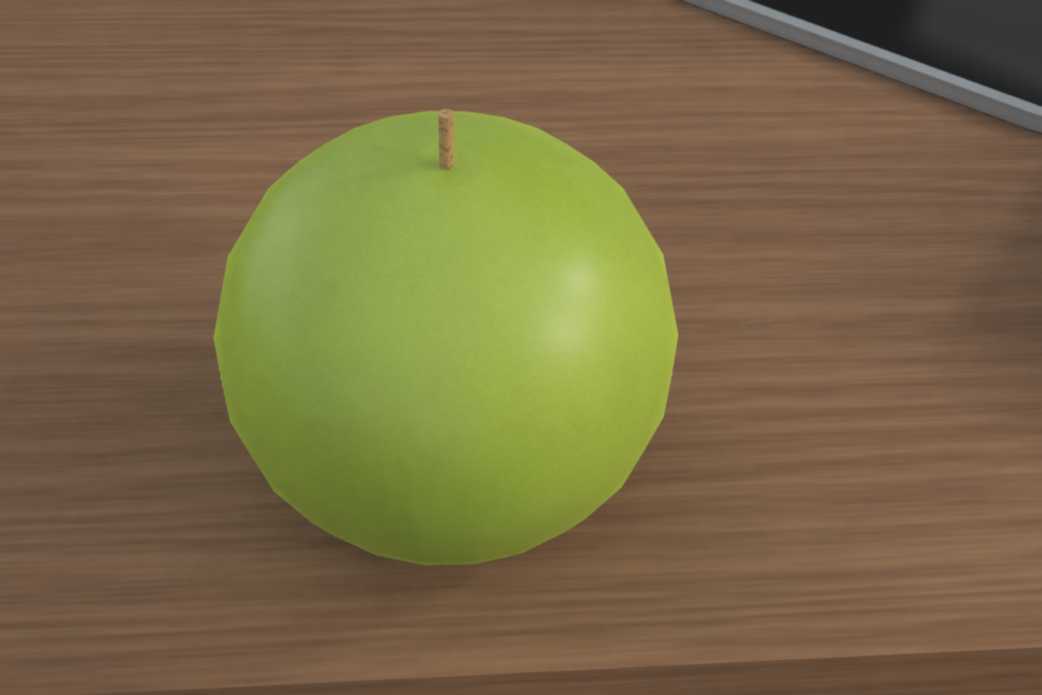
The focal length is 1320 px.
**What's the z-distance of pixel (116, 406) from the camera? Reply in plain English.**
Pixel (116, 406) has a depth from the camera of 27.9 centimeters.

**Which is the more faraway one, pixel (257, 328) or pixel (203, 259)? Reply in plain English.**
Between pixel (257, 328) and pixel (203, 259), the one lying at greater depth is pixel (203, 259).

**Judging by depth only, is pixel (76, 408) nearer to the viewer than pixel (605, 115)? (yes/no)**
yes

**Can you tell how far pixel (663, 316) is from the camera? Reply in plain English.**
Pixel (663, 316) is at a depth of 22.4 centimeters.

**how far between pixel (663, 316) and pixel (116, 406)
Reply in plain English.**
Pixel (663, 316) and pixel (116, 406) sit about 12.4 centimeters from each other.

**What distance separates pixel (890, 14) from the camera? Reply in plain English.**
Pixel (890, 14) appears at a camera distance of 39.2 centimeters.

